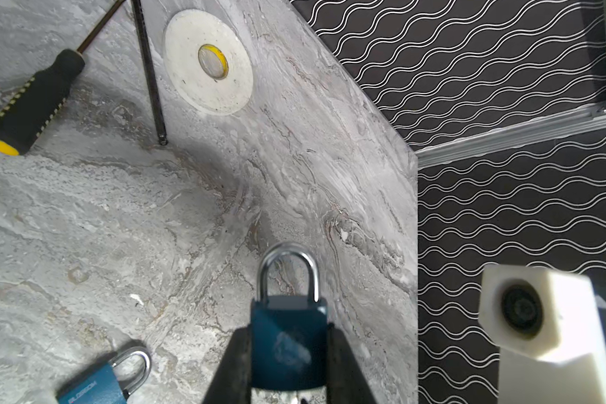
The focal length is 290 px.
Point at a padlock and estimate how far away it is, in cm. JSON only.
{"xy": [288, 327], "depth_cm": 8.7}
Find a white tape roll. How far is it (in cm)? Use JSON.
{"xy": [206, 57], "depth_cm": 35.8}
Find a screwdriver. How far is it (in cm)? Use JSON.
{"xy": [12, 132], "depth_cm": 20.1}
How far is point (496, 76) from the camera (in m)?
0.60
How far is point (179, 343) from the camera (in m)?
0.28
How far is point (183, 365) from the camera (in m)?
0.28
